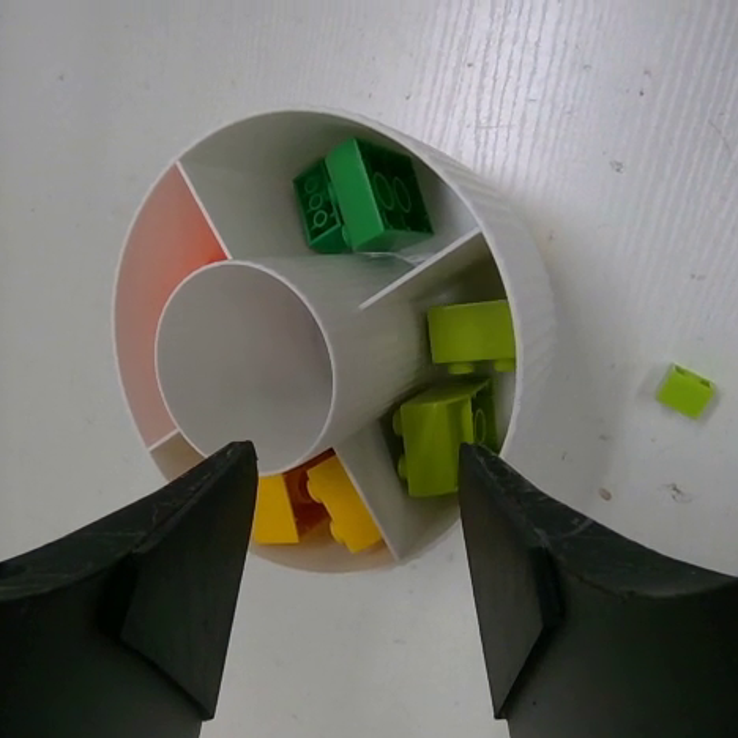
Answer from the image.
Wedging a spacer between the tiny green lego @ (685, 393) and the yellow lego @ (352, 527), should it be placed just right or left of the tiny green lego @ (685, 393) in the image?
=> Left.
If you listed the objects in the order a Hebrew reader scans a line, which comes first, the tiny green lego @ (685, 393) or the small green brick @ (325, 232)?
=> The tiny green lego.
